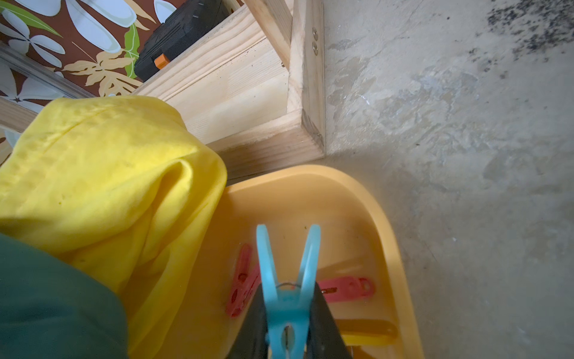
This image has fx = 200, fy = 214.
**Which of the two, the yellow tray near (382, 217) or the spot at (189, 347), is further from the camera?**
The spot at (189, 347)

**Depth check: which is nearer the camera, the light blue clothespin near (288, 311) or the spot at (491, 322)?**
The light blue clothespin near (288, 311)

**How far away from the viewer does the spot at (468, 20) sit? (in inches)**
6.6 in

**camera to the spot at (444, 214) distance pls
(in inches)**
5.2 in

